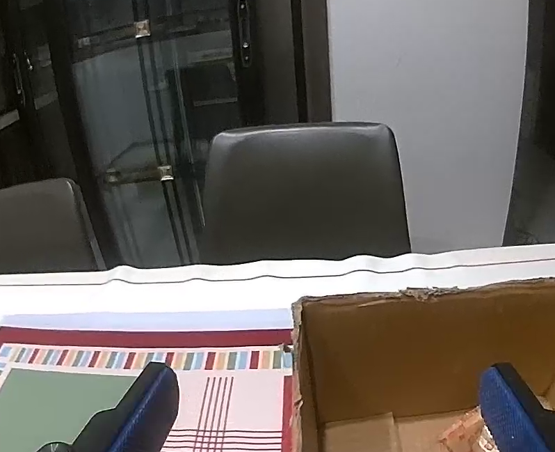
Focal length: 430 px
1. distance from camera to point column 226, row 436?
357 millimeters
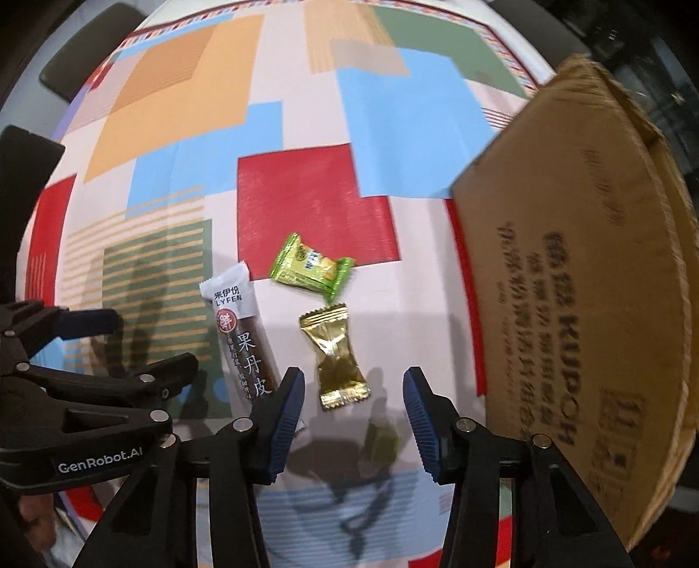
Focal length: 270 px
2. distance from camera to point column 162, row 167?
157 millimeters
